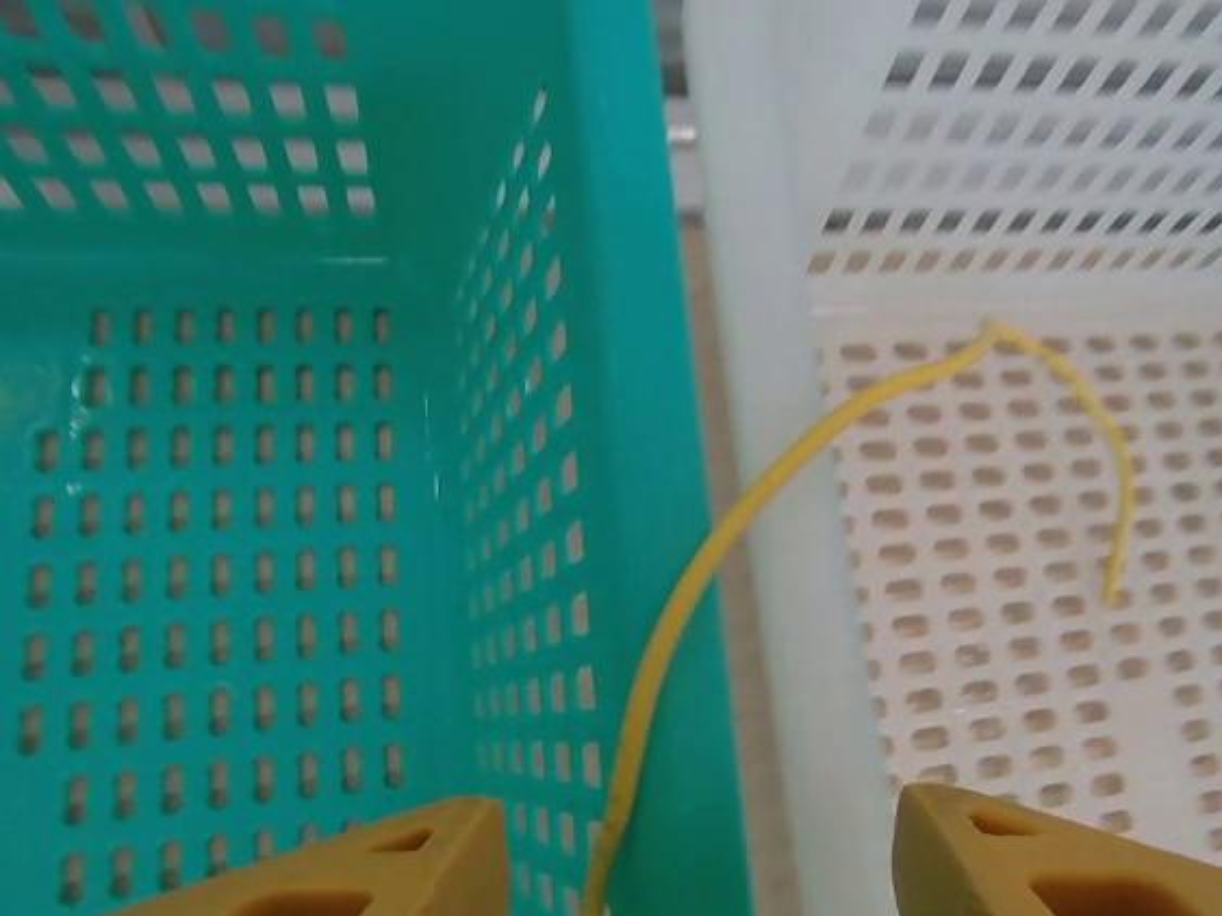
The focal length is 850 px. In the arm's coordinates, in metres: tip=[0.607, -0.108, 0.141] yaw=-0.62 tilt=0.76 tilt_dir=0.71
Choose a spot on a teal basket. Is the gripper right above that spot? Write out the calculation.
Teal basket: at (354, 511)
Where the gripper would land: (678, 819)
Error right in the picture: about -0.056 m
Error up in the picture: about 0.062 m
Picture right, in the arm's axes = (cos(yaw), sin(yaw)) = (cos(-0.62), sin(-0.62)) = (0.814, -0.581)
Picture up, in the arm's axes = (-sin(yaw), cos(yaw)) = (0.581, 0.814)
Move = error right * picture right + error up * picture up = -0.056 * (0.814, -0.581) + 0.062 * (0.581, 0.814) = (-0.010, 0.083) m
Goal = tip + move = (0.607, -0.108) + (-0.010, 0.083) = (0.597, -0.025) m
Length of the move = sqrt((-0.010)^2 + 0.083^2) = 0.084 m
Lined up (within 0.02 m)? 0.084 >= 0.02, so no
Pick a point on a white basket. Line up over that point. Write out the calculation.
White basket: at (1140, 183)
Where the gripper would land: (678, 819)
Error right in the picture: about 0.131 m
Error up in the picture: about 0.150 m
Picture right, in the arm's axes = (cos(yaw), sin(yaw)) = (cos(-0.62), sin(-0.62)) = (0.814, -0.581)
Picture up, in the arm's axes = (-sin(yaw), cos(yaw)) = (0.581, 0.814)
Move = error right * picture right + error up * picture up = 0.131 * (0.814, -0.581) + 0.150 * (0.581, 0.814) = (0.194, 0.046) m
Goal = tip + move = (0.607, -0.108) + (0.194, 0.046) = (0.801, -0.062) m
Length of the move = sqrt(0.194^2 + 0.046^2) = 0.199 m
Already lined up (within 0.02 m)? 0.199 >= 0.02, so no
